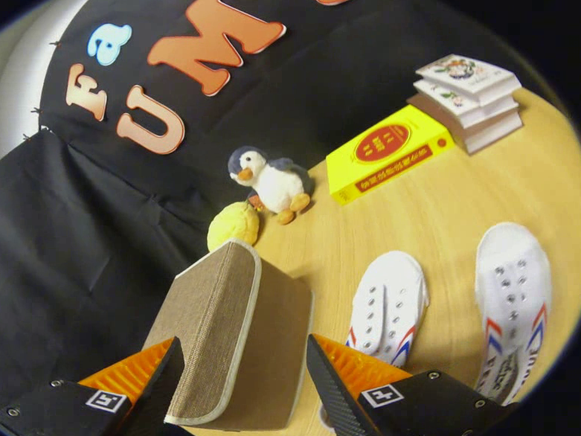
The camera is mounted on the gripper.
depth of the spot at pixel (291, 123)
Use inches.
28.6
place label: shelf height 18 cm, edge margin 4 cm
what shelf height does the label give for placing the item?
the label gives a shelf height of 18 cm.
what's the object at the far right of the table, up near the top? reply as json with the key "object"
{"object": "stack of white and brown boxes or books"}
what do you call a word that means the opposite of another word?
an antonym
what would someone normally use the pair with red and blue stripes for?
wearing on their feet
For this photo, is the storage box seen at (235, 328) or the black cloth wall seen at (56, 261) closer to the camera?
storage box
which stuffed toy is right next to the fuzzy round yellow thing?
the penguin plush
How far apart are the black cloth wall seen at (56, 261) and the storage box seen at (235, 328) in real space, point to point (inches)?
39.1
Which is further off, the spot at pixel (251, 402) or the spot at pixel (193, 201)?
spot at pixel (193, 201)
